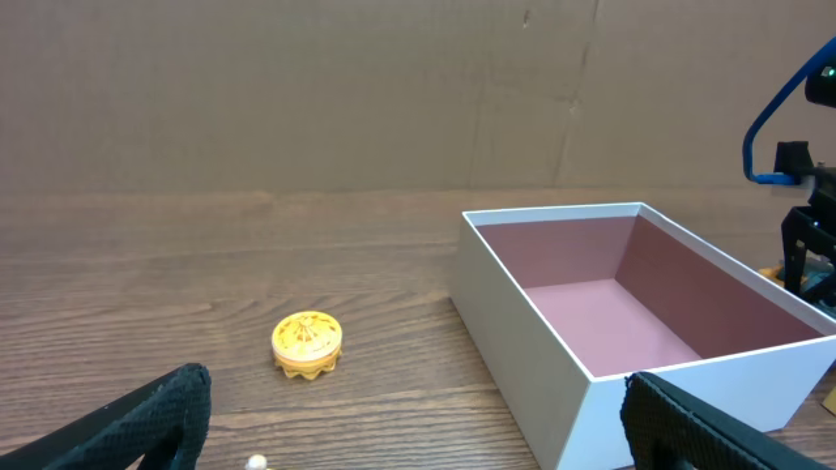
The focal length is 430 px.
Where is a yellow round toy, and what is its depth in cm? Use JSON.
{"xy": [308, 332], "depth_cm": 31.8}
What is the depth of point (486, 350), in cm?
33.3
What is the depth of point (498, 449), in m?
0.273
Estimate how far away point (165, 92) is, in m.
0.506
